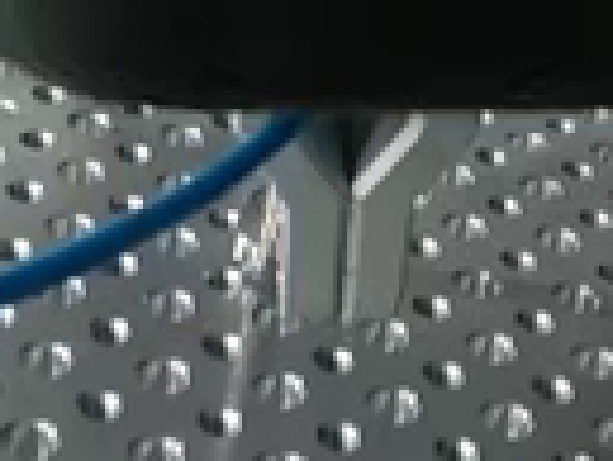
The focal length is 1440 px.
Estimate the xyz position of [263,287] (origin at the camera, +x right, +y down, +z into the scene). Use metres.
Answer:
(-0.008, 0.011, 0.269)

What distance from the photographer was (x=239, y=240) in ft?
0.921

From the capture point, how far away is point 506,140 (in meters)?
0.334

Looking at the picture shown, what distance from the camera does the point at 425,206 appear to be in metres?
0.305

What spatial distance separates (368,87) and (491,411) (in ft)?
0.568

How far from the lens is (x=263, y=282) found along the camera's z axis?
270 millimetres

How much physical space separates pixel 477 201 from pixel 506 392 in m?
0.062

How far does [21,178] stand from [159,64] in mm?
202

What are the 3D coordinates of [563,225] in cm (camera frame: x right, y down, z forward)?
(5.4, -0.1, 30.8)

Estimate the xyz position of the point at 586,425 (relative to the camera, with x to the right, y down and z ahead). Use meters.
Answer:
(0.049, 0.034, 0.254)

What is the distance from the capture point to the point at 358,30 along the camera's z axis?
0.085 m

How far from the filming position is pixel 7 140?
294 mm

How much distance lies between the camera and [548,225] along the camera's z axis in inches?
12.10

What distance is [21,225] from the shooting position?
0.271 metres

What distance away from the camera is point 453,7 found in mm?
84
